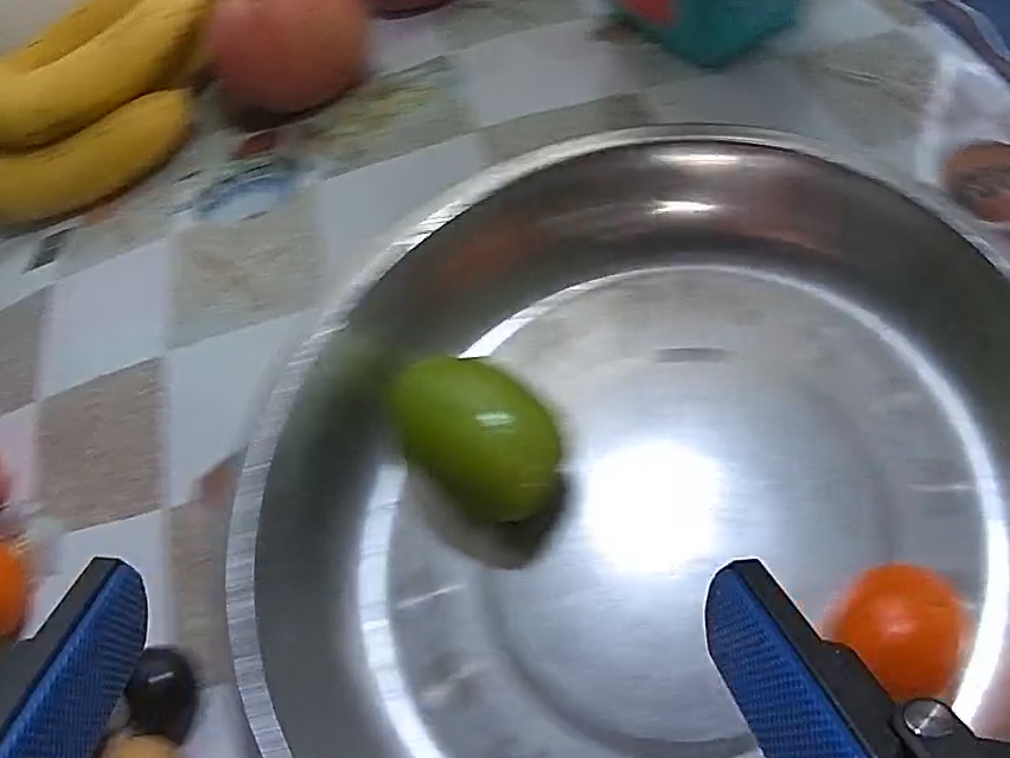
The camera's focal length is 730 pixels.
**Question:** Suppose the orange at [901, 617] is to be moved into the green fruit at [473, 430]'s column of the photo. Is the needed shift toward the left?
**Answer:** yes

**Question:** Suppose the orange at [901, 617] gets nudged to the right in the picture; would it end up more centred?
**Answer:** no

